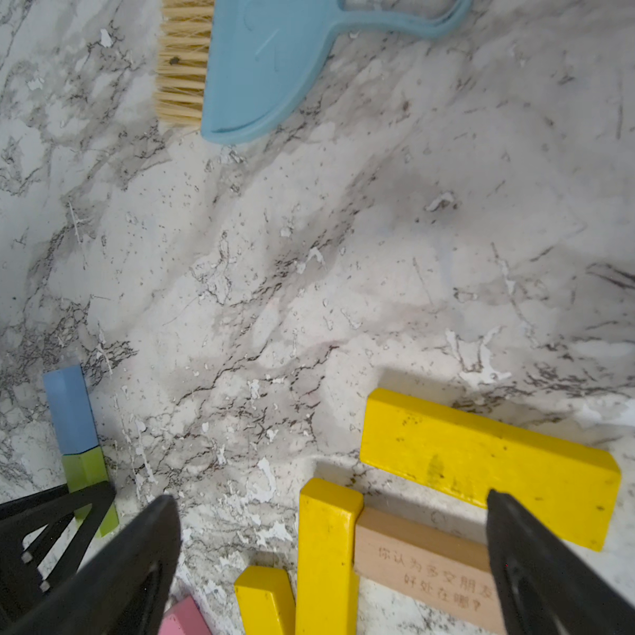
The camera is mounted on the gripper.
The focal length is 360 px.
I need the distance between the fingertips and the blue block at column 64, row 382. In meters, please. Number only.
0.255
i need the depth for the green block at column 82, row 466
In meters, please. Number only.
0.264
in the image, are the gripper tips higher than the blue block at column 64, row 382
no
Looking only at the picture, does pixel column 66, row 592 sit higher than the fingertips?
no
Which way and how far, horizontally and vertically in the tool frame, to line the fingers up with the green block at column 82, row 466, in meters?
left 0.180, down 0.124
